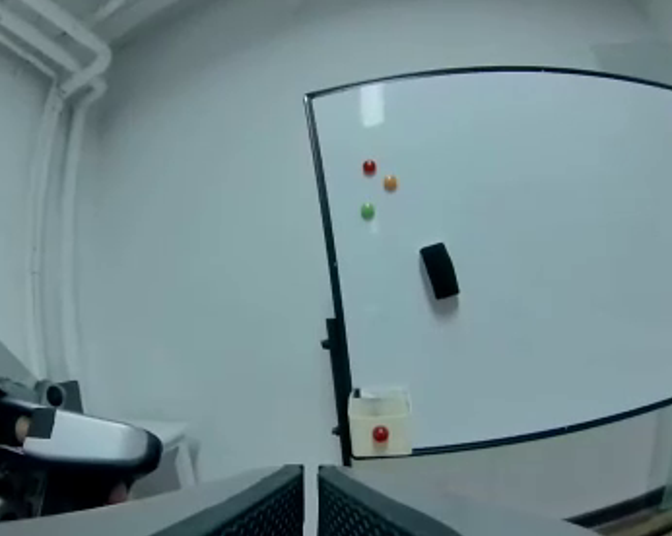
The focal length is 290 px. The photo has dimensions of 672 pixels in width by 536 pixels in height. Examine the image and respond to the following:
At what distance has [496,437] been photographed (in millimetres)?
535

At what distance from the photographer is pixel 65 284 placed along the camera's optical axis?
4.217ft

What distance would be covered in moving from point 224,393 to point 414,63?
6.158ft

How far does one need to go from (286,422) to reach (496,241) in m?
1.06

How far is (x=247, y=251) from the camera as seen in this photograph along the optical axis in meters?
1.31

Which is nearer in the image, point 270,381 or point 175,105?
point 270,381

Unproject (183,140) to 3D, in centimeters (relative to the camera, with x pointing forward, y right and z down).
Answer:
(151.7, -84.5, -74.7)

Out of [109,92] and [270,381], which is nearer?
[270,381]

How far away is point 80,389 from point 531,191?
7.171 feet

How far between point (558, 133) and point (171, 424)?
1.76 m

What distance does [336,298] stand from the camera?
2.100 feet

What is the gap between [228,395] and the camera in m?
1.20

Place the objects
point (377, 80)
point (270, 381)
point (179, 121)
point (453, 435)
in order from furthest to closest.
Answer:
point (179, 121) > point (270, 381) > point (377, 80) > point (453, 435)

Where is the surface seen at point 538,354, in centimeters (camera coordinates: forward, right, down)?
(55.6, 44.7, 17.4)

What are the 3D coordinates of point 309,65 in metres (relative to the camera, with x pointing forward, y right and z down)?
(1.475, -0.127, -1.109)

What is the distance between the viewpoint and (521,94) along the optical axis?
0.65 meters

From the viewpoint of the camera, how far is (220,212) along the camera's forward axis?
137.9cm

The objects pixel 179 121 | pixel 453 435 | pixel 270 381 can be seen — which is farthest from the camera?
pixel 179 121

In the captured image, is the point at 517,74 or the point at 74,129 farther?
the point at 74,129

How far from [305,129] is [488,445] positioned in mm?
1444

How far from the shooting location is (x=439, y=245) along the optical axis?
1.965ft

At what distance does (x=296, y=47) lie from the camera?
1520 millimetres

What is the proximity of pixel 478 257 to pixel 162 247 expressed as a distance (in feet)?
4.77
